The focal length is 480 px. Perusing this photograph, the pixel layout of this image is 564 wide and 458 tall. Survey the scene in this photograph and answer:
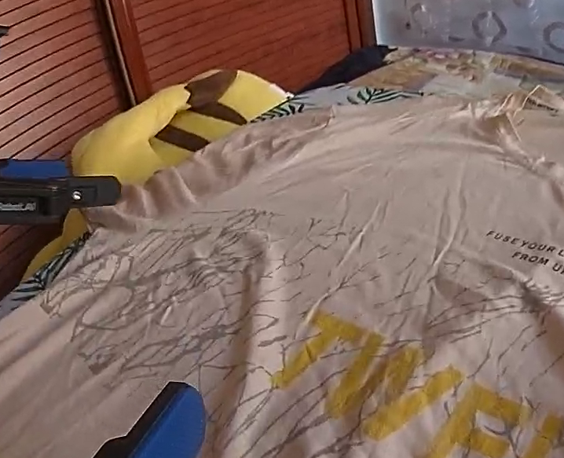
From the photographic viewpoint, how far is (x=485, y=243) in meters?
0.291

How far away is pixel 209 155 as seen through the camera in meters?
0.496

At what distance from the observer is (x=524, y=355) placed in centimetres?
21.4

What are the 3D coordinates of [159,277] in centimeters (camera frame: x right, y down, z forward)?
(-8.9, 3.4, 34.5)

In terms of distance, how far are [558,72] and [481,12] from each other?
2.866 feet

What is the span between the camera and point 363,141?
1.451ft

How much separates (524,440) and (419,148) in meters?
0.286

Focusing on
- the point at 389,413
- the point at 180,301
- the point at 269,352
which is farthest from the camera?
the point at 180,301

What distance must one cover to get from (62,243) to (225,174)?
395 mm

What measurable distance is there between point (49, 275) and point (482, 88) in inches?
42.66

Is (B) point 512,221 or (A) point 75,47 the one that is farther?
(A) point 75,47

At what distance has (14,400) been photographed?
0.273 metres

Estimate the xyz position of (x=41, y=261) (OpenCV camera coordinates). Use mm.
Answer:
(-387, 45, 709)

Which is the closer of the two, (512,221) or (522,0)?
(512,221)

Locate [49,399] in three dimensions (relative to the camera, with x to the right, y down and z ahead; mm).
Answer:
(-151, 100, 268)

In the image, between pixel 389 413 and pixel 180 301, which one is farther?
pixel 180 301

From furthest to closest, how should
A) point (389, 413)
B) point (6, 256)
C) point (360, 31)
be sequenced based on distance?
point (360, 31) > point (6, 256) > point (389, 413)

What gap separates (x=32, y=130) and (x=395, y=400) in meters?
0.791

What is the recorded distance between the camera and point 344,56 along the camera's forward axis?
4.364ft

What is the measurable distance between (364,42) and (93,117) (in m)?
0.863

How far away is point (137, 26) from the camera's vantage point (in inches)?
33.49

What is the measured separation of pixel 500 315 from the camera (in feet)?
0.789

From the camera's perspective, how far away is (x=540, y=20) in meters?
1.694
